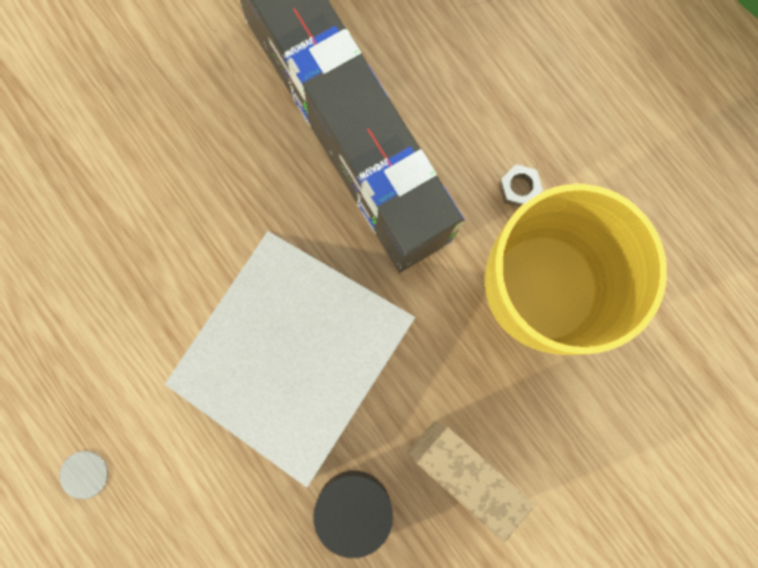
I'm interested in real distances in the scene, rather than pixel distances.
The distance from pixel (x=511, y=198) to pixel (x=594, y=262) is 0.045 m.
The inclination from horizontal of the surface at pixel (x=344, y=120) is 0°.
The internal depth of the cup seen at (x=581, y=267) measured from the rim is 0.059 m.
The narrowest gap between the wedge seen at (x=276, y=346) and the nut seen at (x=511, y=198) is 0.067 m.
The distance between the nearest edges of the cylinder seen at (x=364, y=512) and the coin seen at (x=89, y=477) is 0.088 m.
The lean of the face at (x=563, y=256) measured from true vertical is 90°.
